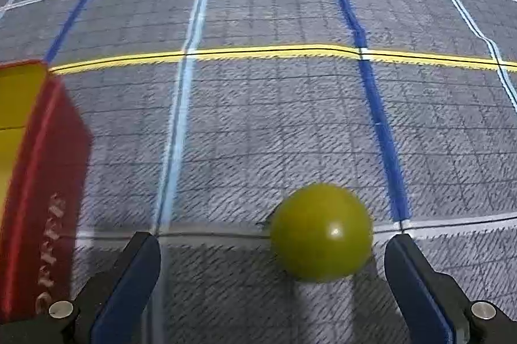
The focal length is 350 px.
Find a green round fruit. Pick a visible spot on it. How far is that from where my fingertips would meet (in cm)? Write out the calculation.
Where the fingertips would meet: at (270, 234), depth ≈ 13.1 cm
Green round fruit: at (319, 229), depth ≈ 11.2 cm
Ahead = object depth − fingertip depth = 11.2 − 13.1 = -1.9 cm
Right of the fingertips ≈ 1.6 cm
Down from the fingertips ≈ -0.6 cm
Straight-line distance = √(ahead² + right² + down²) = √((-1.9)² + 1.6² + (-0.6)²) = 2.6 cm
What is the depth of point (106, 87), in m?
0.188
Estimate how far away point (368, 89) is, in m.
0.188
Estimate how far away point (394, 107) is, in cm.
18.1
